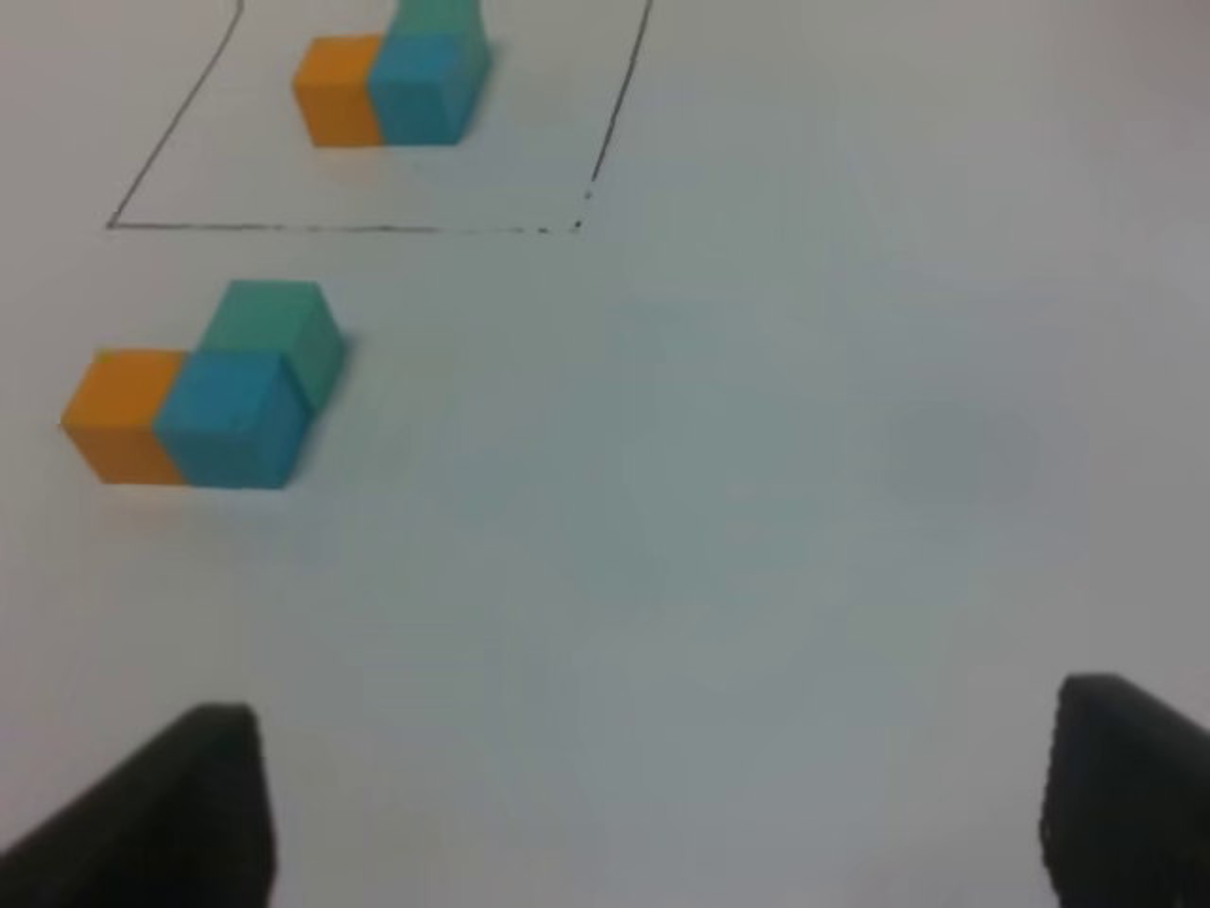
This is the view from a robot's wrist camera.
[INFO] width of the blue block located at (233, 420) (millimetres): 58
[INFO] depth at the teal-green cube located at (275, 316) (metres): 0.458
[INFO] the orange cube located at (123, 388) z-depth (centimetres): 44.0
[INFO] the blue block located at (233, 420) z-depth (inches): 16.8
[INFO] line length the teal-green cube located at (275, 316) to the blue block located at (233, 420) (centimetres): 5.3
